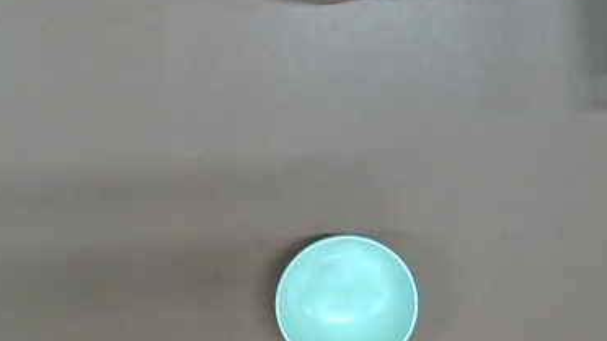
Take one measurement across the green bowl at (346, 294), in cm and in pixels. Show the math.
True size ~ 13.6 cm
Opposite edges: (276, 304), (416, 304)
Apparent size = 416 - 276 = 140 px
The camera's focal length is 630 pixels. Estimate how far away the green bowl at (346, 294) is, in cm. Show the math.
Depth = focal length * true size / apparent size = 630 * 13.6 / 140 = 61.2 cm
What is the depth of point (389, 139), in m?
0.631
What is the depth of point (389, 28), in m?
0.621
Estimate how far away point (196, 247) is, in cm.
64.5
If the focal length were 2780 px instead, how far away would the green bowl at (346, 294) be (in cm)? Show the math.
Depth = focal length * true size / apparent size = 2780 * 13.6 / 140 = 270.1 cm
